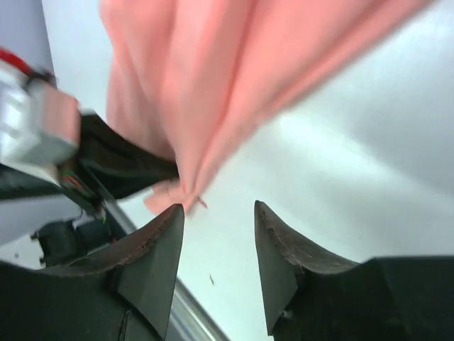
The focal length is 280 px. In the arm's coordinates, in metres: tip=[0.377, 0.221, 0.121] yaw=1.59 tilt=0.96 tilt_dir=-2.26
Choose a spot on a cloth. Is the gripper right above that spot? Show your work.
Cloth: pixel (212, 72)
Going straight down, the gripper lands at: (312, 171)
Offset right in the image ≈ -0.075 m
Offset up in the image ≈ 0.071 m
Image right, in the arm's axes = (cos(yaw), sin(yaw)) = (cos(1.59), sin(1.59)) = (-0.019, 1.000)
Image up, in the arm's axes = (-sin(yaw), cos(yaw)) = (-1.000, -0.019)
Move = offset right × image right + offset up × image up = -0.075 × (-0.019, 1.000) + 0.071 × (-1.000, -0.019) = (-0.070, -0.076) m
Goal = tip + move = (0.377, 0.221) + (-0.070, -0.076) = (0.307, 0.145) m
Length of the move = √((-0.070)² + (-0.076)²) = 0.103 m
Lined up (within 0.02 m)? 0.103 ≥ 0.02, so no
